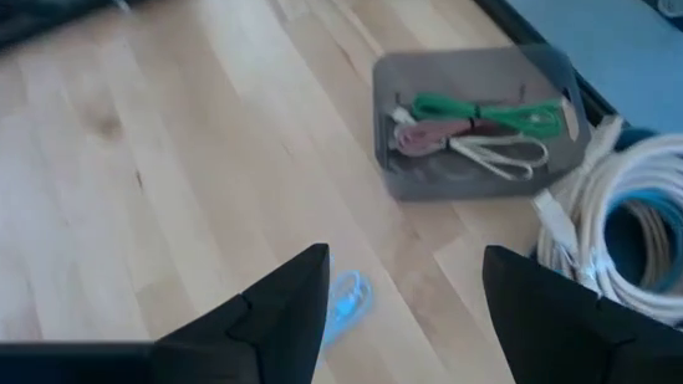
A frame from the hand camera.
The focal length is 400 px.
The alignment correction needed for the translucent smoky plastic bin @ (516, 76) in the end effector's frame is 156 millimetres right and 18 millimetres up.
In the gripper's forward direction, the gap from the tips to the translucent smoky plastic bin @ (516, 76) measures 389 millimetres.
